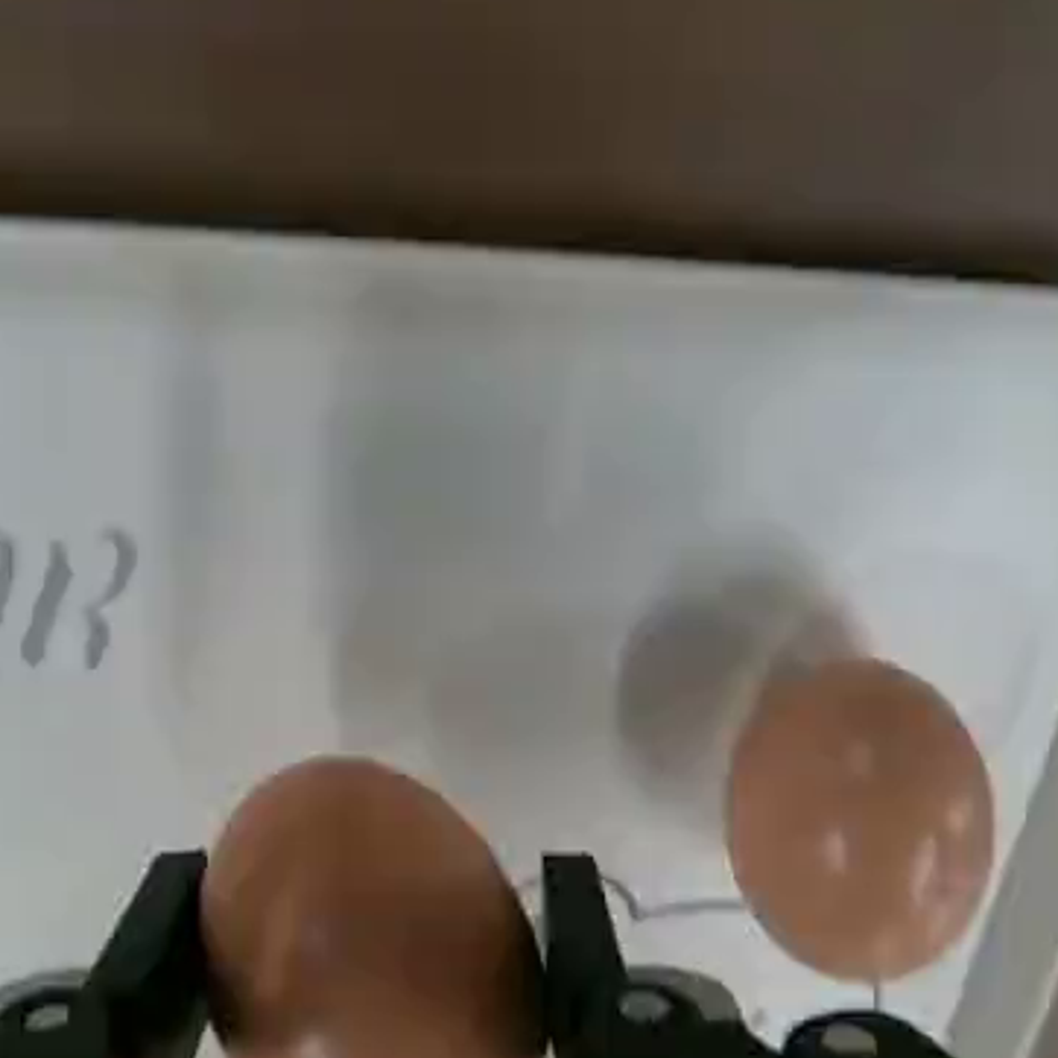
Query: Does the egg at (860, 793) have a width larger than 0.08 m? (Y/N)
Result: N.
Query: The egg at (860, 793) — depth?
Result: 18.0 cm.
